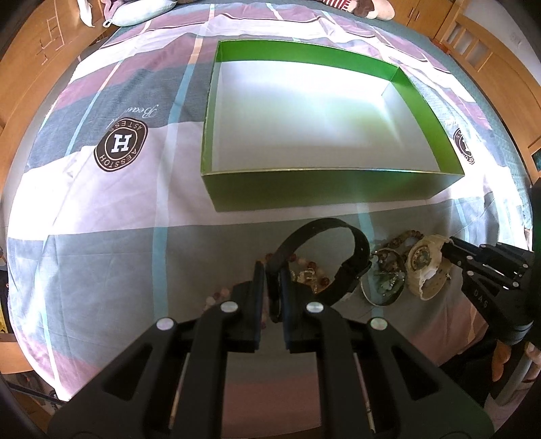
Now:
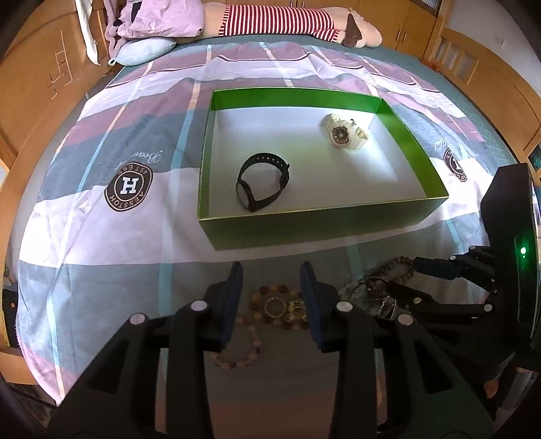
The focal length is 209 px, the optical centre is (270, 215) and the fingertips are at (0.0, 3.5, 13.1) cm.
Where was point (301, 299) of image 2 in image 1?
[312, 269]
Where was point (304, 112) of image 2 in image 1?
[314, 71]
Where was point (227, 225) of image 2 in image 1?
[231, 181]
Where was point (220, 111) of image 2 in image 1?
[225, 63]
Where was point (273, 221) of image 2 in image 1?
[282, 179]
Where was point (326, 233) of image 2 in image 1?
[340, 197]
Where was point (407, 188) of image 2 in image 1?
[421, 160]
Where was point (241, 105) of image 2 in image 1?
[249, 58]
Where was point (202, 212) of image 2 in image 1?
[205, 166]
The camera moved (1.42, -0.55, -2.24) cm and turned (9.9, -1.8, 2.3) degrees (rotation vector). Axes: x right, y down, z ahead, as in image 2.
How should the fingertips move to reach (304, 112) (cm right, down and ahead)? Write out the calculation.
Same point in image 1: (314, 71)
Lens distortion: too large to triangulate
Depth ≈ 29.6 cm
Right of the camera ≈ 5.3 cm
Down from the camera ≈ -16.1 cm
From the fingertips = (right, down, depth) - fingertips = (5.3, -16.1, 29.6) - (0.0, 3.5, 13.1) = (5.3, -19.6, 16.5) cm
Would the fingertips close on that exact spot? no
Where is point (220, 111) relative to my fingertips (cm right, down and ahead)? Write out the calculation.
Same point in image 1: (225, 63)
Lens distortion: too large to triangulate
Depth ≈ 27.5 cm
Right of the camera ≈ -7.5 cm
Down from the camera ≈ -15.4 cm
From the fingertips = (right, down, depth) - fingertips = (-7.5, -15.4, 27.5) - (0.0, 3.5, 13.1) = (-7.5, -18.9, 14.4) cm
Would the fingertips close on that exact spot? no
